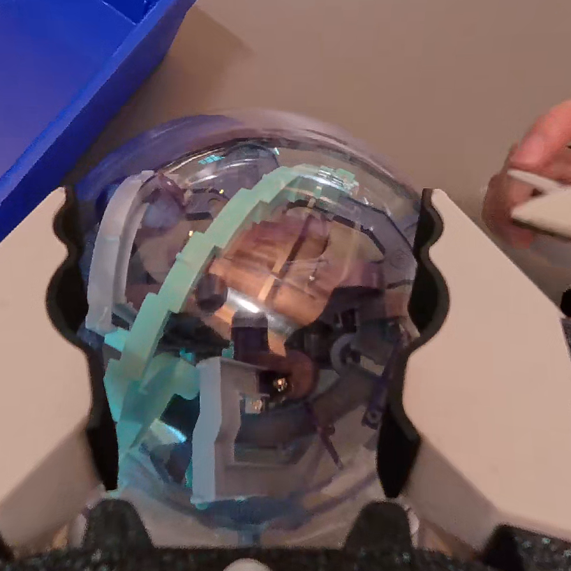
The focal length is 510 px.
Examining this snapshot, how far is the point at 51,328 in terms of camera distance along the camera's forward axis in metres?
0.084

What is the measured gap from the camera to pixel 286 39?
0.325 metres

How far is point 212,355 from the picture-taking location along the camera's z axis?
13.2 centimetres

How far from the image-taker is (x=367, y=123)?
0.338 metres

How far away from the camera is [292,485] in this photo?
0.138 m

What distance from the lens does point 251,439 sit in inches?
5.31

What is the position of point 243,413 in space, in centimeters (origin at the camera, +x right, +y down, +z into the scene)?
(-1.2, 3.2, 13.4)

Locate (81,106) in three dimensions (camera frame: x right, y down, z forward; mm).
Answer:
(-69, -60, 161)

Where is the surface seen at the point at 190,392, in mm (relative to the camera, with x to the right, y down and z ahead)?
(-25, 26, 132)

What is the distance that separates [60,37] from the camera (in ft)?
0.859

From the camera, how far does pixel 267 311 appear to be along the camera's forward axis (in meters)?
0.133

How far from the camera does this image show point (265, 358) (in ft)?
0.437
